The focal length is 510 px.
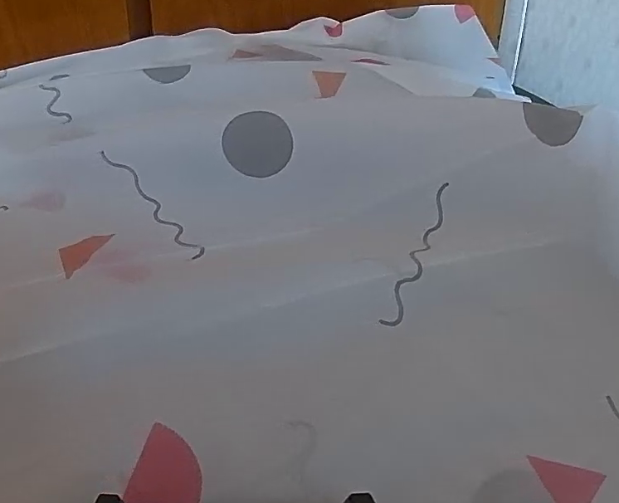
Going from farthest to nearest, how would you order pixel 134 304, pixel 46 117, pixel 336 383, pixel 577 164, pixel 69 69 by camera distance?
pixel 69 69 > pixel 46 117 > pixel 577 164 > pixel 134 304 > pixel 336 383

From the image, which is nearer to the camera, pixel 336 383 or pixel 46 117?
pixel 336 383

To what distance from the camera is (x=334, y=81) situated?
330mm

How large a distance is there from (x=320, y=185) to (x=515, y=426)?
127 mm

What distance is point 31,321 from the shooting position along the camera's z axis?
0.159 meters

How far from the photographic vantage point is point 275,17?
0.433 meters

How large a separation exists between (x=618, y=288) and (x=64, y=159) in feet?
0.883

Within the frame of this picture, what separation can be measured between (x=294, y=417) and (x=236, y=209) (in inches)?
4.27

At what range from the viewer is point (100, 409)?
0.435ft

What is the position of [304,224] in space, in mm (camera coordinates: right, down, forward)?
(-2, -11, 215)

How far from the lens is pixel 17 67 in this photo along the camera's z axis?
0.357 meters

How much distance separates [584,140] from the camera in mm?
210

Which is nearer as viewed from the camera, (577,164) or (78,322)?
(78,322)

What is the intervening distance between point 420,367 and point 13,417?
12.7 cm

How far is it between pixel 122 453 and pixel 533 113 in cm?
21.3

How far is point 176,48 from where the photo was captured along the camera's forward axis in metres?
0.392

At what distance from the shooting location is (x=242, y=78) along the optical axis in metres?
0.307

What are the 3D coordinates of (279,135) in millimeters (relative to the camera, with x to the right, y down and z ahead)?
(-12, -51, 220)

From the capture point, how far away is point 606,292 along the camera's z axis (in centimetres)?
20.1

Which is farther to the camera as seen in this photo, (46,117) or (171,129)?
(46,117)

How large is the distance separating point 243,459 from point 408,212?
0.133m

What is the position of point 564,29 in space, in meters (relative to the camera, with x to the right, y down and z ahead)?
(0.269, -0.245, 0.453)

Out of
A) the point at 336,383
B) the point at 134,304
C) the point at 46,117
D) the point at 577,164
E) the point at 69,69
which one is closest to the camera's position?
the point at 336,383
